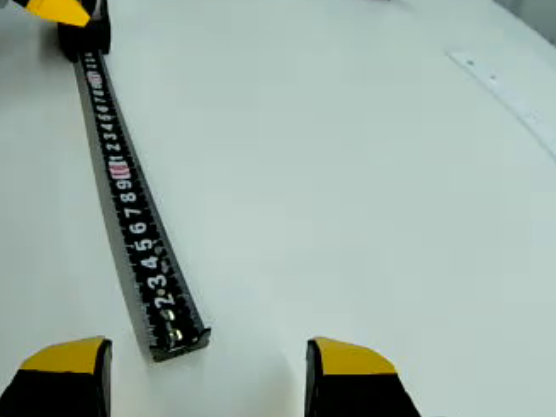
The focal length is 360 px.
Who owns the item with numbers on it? Can't tell from the photo
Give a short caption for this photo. Black tape measure extended on a white surface
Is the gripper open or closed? The gripper is open.
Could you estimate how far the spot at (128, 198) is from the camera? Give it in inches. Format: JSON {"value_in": 6.7}
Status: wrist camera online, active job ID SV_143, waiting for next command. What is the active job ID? The active job ID is SV_143.
